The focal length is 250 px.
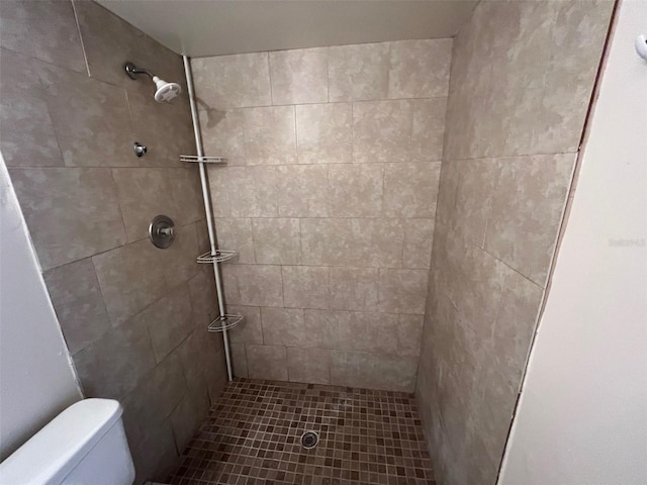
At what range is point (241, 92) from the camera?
1398mm

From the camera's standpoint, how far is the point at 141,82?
110 centimetres

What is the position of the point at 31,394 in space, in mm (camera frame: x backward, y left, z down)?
(-752, 881, 459)

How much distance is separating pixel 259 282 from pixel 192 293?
1.32ft

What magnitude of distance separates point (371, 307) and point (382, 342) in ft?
0.87

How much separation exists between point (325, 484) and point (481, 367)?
1.04 m

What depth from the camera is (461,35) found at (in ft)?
3.65

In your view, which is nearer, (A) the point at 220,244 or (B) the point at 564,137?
(B) the point at 564,137

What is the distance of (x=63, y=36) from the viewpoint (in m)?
0.82

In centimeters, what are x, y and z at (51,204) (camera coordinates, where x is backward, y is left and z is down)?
(-79, 86, -12)

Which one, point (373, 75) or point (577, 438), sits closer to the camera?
point (577, 438)

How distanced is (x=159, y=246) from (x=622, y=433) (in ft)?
5.04

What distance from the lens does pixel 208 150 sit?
4.94 feet

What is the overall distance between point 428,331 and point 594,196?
1177mm

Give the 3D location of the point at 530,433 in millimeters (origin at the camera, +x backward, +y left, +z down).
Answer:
(-632, -525, 486)

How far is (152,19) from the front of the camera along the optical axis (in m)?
1.03

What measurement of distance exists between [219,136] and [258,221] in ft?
1.78

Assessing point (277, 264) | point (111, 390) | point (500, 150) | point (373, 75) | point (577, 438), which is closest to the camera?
point (577, 438)

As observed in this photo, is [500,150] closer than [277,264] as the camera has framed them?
Yes

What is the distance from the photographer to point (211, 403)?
1693 millimetres

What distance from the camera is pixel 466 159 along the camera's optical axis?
102 centimetres

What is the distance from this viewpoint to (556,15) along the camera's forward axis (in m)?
0.57

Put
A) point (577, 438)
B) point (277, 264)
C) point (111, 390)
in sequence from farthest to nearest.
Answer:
point (277, 264) > point (111, 390) > point (577, 438)
